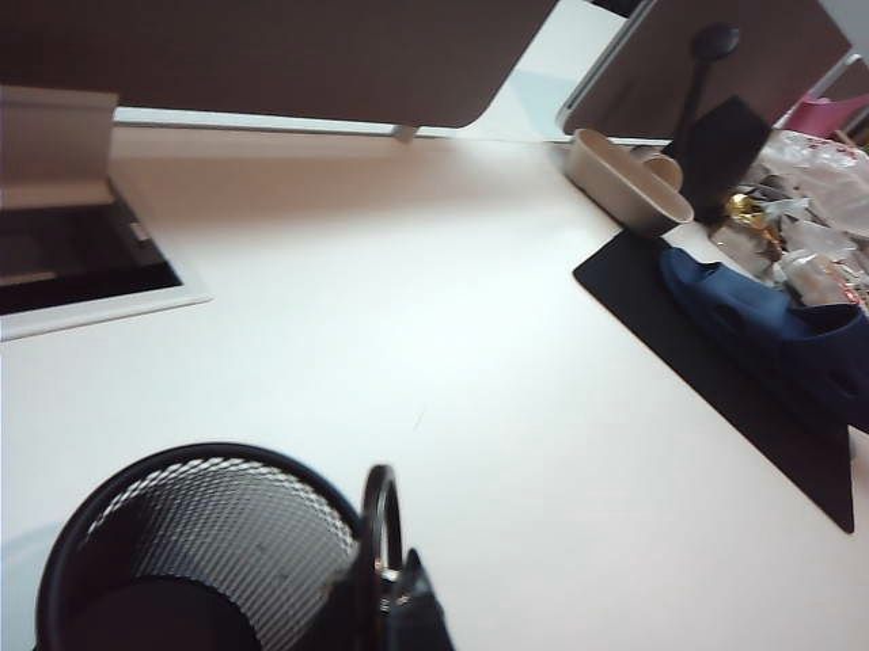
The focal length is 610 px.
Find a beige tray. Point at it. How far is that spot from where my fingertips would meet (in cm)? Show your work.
Where the fingertips would meet: pixel (385, 573), depth ≈ 9.5 cm
Beige tray: pixel (627, 179), depth ≈ 85.5 cm
Forward = object depth − fingertip depth = 85.5 − 9.5 = 76.0 cm
Right of the fingertips ≈ 26.1 cm
Down from the fingertips ≈ -24.2 cm
Straight-line distance = √(forward² + right² + down²) = √(76.0² + 26.1² + (-24.2)²) = 83.9 cm
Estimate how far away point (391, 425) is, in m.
0.368
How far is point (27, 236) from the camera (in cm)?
32.2
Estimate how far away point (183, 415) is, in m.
0.301
